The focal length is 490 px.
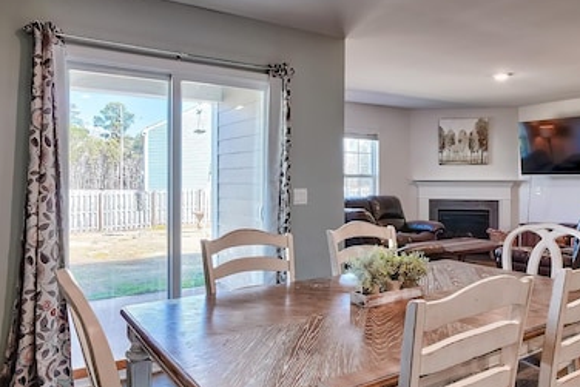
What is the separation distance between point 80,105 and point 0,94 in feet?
1.43

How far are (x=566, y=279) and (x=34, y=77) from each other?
265 cm

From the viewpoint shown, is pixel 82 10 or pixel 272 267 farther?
pixel 82 10

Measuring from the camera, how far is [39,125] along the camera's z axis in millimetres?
2643

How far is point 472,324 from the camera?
1.60 m

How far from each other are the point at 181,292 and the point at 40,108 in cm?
145

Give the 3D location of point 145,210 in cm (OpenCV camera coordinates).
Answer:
(-94, 11, 321)

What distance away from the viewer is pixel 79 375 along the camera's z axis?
2.93 metres

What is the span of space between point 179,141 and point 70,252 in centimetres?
96

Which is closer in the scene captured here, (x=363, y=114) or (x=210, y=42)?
(x=210, y=42)

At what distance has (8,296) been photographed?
2.70 metres

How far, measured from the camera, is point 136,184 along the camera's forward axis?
318 centimetres

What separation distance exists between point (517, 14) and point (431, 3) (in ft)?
2.22

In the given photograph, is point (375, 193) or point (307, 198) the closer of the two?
point (307, 198)

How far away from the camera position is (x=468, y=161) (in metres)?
7.85

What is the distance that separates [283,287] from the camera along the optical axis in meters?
2.19

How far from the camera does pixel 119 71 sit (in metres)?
3.07

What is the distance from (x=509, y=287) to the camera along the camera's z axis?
1236mm

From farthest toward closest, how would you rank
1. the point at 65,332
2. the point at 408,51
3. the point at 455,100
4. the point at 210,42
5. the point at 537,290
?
the point at 455,100
the point at 408,51
the point at 210,42
the point at 65,332
the point at 537,290

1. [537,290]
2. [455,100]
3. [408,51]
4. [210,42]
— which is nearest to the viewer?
[537,290]

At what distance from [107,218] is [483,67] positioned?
392 centimetres

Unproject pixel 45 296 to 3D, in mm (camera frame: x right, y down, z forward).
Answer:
(-1314, 555, 2673)

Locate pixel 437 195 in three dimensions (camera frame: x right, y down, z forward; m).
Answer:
(2.47, 0.02, 8.04)
